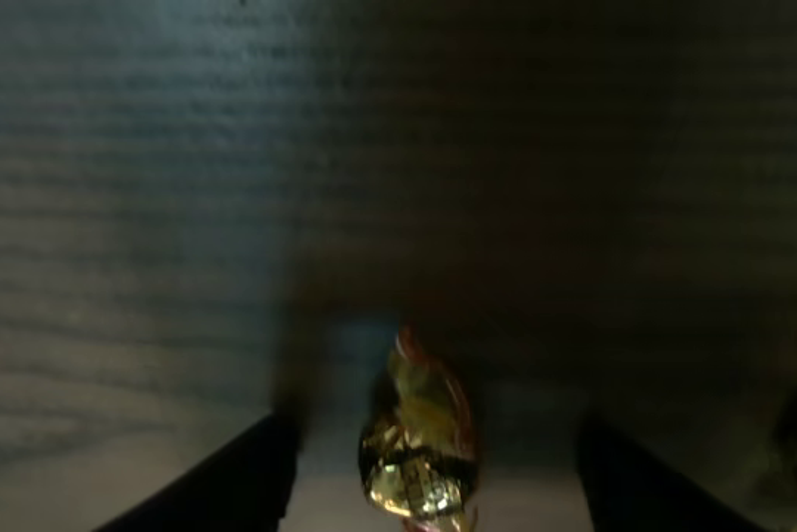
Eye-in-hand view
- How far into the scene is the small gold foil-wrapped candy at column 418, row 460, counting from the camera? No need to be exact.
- About 8 centimeters
